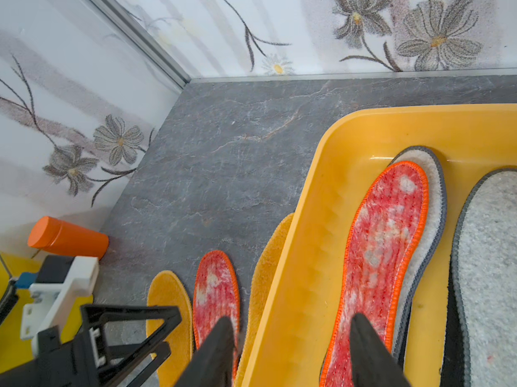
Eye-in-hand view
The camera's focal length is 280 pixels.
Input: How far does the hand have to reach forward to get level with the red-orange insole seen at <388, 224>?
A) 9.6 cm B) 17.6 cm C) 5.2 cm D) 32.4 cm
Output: B) 17.6 cm
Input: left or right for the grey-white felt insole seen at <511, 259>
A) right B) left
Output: A) right
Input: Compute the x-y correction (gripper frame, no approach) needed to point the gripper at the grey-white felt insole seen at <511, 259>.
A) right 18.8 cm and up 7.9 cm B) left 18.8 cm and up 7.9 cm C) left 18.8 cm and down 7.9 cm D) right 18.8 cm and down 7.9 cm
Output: D) right 18.8 cm and down 7.9 cm
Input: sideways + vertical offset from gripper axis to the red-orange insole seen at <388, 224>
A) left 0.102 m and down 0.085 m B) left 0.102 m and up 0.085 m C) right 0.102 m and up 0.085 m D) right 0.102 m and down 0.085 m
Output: D) right 0.102 m and down 0.085 m
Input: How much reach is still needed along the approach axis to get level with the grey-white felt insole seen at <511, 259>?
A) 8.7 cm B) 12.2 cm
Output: B) 12.2 cm
